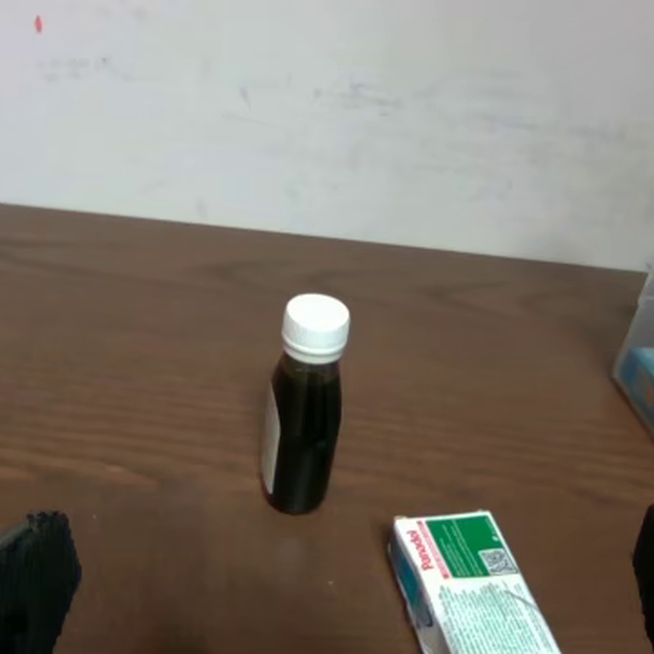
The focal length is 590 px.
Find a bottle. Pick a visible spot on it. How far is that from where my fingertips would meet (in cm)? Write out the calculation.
Where the fingertips would meet: at (334, 537), depth ≈ 9.5 cm
Bottle: at (307, 404), depth ≈ 27.6 cm
Forward = object depth - fingertip depth = 27.6 - 9.5 = 18.1 cm
Right of the fingertips ≈ -1.4 cm
Down from the fingertips ≈ 0.1 cm
Total distance = √(forward² + right² + down²) = √(18.1² + (-1.4)² + 0.1²) = 18.2 cm
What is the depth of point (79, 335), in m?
0.42
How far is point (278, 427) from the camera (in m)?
0.29
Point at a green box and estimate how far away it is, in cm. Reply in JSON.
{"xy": [473, 580], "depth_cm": 25.5}
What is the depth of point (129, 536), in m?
0.28
